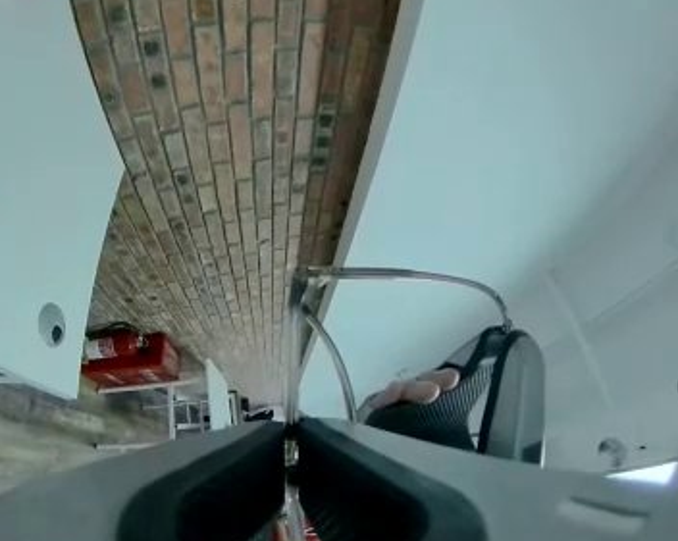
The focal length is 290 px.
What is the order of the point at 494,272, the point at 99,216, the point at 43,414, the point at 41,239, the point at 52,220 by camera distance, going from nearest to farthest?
1. the point at 41,239
2. the point at 52,220
3. the point at 99,216
4. the point at 43,414
5. the point at 494,272

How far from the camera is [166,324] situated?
1.37 m

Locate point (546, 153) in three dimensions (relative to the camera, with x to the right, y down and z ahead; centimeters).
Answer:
(70.8, -39.4, 87.1)

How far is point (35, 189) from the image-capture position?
0.28 metres

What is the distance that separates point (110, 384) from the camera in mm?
1401

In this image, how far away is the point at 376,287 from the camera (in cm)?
126.3

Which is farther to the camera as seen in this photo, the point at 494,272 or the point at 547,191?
the point at 494,272

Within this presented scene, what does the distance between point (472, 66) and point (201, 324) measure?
1.59m

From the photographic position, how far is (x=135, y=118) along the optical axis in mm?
546

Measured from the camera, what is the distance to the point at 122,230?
792 millimetres

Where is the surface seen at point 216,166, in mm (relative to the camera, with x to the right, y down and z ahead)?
(-338, -299, 747)

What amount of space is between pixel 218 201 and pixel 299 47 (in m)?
0.50

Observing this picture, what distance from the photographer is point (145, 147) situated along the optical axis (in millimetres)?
615

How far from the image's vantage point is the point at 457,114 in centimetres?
67.0

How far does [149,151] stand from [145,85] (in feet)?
0.59

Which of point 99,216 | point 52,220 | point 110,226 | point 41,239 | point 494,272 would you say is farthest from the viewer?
point 494,272

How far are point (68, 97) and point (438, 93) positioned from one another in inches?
30.10

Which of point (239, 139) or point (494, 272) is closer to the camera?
point (239, 139)

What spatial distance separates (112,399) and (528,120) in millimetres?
2614

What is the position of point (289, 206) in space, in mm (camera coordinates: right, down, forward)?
(-166, -221, 977)

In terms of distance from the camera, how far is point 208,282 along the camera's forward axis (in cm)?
118.3

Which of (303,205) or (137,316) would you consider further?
(137,316)

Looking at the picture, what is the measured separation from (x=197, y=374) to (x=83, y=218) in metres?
2.13
